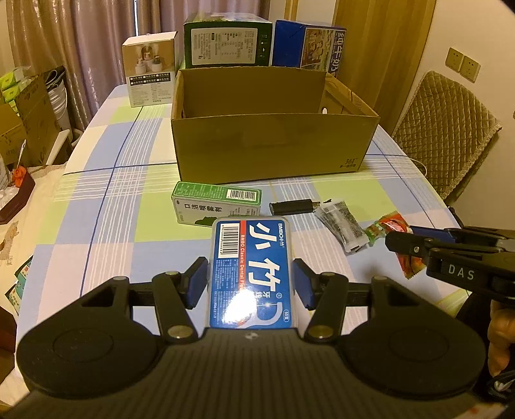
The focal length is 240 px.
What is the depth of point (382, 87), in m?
0.846
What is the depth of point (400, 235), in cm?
18.0
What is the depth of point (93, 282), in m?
0.256
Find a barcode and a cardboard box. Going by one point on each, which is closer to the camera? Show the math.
Barcode: at (229, 231), depth ≈ 15.9 cm
Cardboard box: at (261, 125), depth ≈ 32.0 cm
Comparison: 15.9 < 32.0
Answer: barcode
